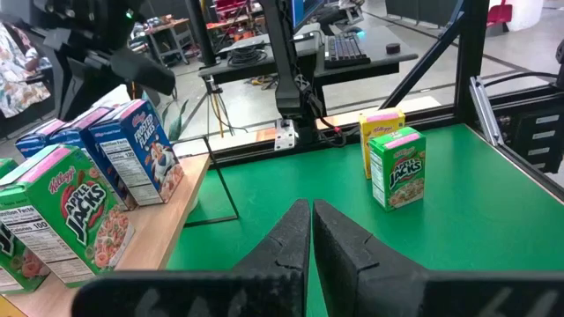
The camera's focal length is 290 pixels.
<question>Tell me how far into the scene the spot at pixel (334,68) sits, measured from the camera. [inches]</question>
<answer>Somewhere near 40.1 inches.</answer>
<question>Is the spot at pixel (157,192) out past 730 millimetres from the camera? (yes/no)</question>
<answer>No</answer>
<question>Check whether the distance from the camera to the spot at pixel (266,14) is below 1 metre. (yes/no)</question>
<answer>Yes</answer>
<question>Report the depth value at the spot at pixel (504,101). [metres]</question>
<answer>Estimated at 0.648 metres.</answer>
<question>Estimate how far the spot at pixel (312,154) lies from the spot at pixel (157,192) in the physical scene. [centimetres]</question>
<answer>That's roughly 38.7 centimetres.</answer>
